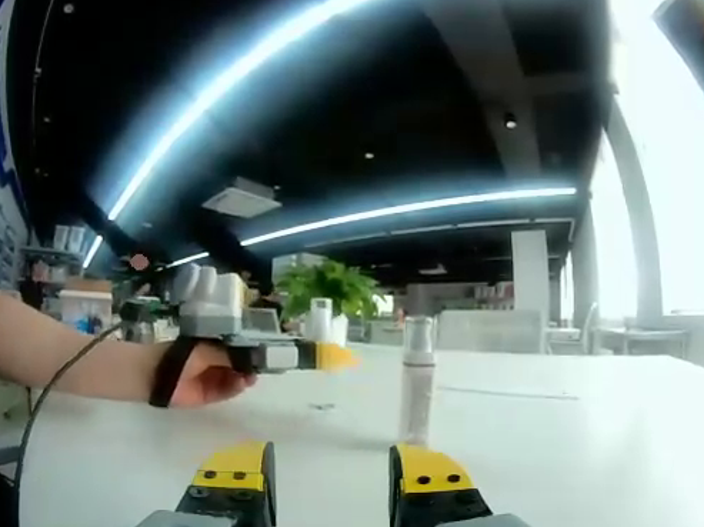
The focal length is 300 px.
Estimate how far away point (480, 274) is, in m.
5.215
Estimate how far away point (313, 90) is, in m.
2.183
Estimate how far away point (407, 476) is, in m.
0.084
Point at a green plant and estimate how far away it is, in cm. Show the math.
Pixel: (336, 282)
Opposite edges: (277, 287), (376, 287)
Apparent span = 376 - 277 = 99 px
Physical span ≈ 33.1 cm
Depth = focal length * physical span / apparent span = 300 * 33.1 / 99 = 100.3 cm
